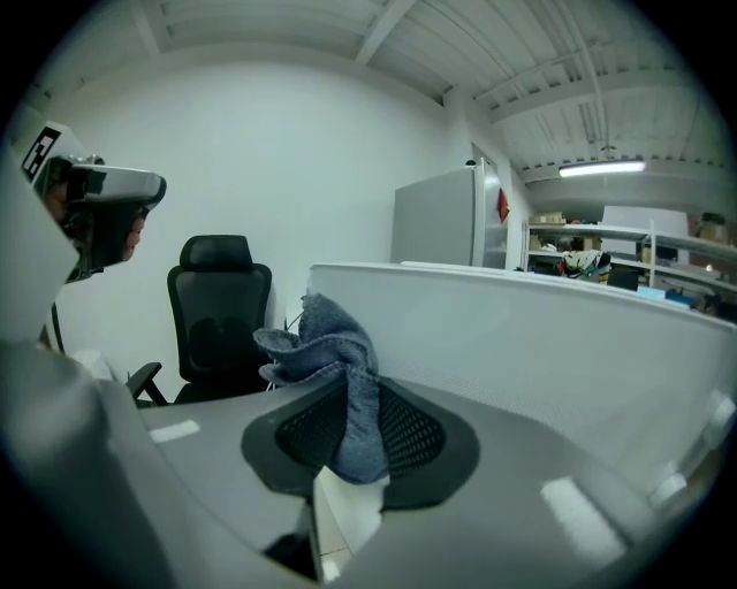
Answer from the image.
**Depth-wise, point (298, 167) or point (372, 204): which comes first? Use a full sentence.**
Of the two, point (298, 167) and point (372, 204), the one nearest the camera is point (298, 167).

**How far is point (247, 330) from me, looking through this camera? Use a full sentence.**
The image puts point (247, 330) at a depth of 74.1 cm.

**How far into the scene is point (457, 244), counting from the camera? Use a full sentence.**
In this image, the depth of point (457, 244) is roughly 71.5 cm.

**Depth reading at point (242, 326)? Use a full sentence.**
Point (242, 326) lies at roughly 73.0 cm from the camera.

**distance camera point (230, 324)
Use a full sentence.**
The distance between the lens and point (230, 324) is 70.3 cm.

